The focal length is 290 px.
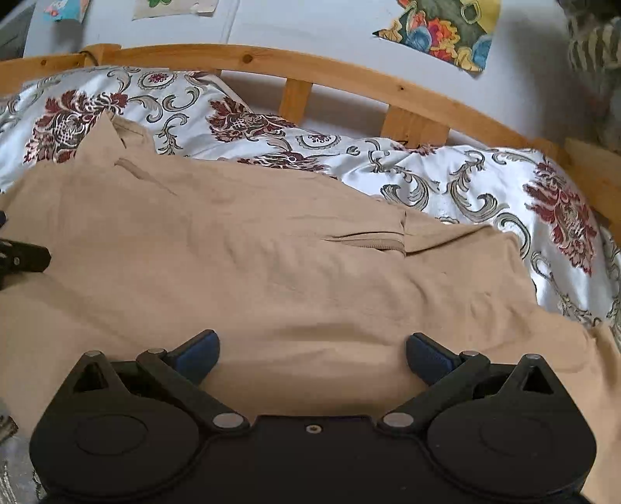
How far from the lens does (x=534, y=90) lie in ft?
1.323

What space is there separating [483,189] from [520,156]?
138 mm

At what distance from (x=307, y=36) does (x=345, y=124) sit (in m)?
0.208

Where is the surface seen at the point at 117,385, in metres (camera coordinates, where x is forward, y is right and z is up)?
(0.060, -0.053, -0.032)

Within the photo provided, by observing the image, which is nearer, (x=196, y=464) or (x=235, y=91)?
(x=196, y=464)

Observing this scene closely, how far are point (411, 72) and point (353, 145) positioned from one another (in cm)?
22.7

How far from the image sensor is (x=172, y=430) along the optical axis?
0.048 m

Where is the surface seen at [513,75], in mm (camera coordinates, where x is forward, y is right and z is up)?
(401, 410, 396)

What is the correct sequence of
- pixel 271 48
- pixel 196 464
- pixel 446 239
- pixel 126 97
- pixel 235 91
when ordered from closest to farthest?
pixel 196 464 → pixel 446 239 → pixel 126 97 → pixel 271 48 → pixel 235 91

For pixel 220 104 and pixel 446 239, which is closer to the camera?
pixel 446 239

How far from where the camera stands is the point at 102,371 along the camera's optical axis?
6.4 centimetres

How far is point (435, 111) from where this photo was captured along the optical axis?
42.4 cm

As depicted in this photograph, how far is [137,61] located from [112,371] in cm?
66.7

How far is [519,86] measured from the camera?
1.343ft

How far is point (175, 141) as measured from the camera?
352mm

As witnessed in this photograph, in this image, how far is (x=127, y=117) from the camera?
1.063 ft

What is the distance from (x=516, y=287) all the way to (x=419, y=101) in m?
0.377

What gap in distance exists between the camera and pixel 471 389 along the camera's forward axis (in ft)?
0.222

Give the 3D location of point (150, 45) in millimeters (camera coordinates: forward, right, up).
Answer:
(445, -386, 515)

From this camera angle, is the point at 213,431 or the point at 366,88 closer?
the point at 213,431

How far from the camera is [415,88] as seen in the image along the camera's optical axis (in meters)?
0.411

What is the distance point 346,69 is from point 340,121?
0.099 m

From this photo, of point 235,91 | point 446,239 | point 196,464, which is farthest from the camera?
point 235,91
